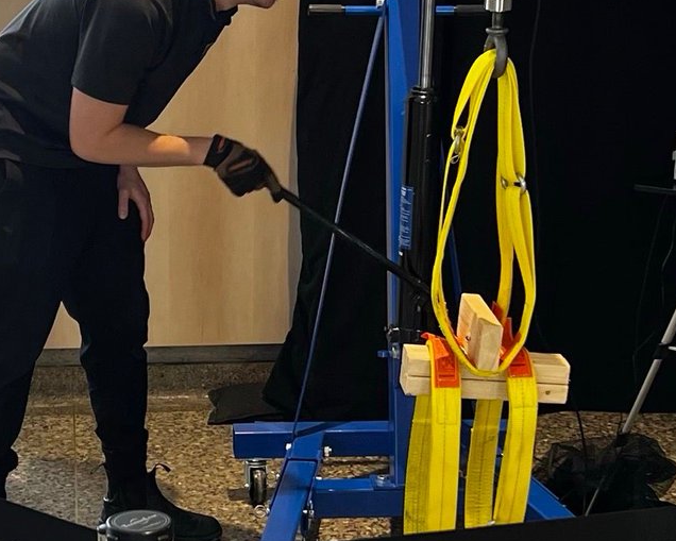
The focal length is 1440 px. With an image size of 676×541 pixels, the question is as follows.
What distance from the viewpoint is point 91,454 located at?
3595 mm

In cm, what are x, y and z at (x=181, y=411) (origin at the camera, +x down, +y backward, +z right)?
(39, -394, -43)

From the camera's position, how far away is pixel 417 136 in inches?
110

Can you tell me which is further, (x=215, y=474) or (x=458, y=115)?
(x=215, y=474)

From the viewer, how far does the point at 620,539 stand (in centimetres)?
161

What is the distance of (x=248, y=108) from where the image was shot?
13.0 ft

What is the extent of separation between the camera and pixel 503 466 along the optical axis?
7.52 ft

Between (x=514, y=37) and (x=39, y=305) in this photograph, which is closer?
(x=39, y=305)

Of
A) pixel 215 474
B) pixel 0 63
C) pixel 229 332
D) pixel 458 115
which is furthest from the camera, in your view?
pixel 229 332

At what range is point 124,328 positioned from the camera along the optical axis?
302 centimetres

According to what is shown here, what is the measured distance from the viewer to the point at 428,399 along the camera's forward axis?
233 cm

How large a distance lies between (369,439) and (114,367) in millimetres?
648

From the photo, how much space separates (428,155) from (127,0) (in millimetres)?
643

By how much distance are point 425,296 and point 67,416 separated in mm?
1466

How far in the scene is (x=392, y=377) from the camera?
3.07m

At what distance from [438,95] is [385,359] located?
4.14ft

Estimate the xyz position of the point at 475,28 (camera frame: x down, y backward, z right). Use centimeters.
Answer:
(-63, -372, 36)

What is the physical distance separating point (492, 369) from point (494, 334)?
66 mm

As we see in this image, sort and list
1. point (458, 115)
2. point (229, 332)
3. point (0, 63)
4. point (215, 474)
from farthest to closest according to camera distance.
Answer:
point (229, 332), point (215, 474), point (0, 63), point (458, 115)

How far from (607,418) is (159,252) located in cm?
133

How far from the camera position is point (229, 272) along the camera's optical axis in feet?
13.4

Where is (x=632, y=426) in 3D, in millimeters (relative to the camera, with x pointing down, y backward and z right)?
(415, -3809, 784)

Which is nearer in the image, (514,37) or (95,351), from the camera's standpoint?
(95,351)
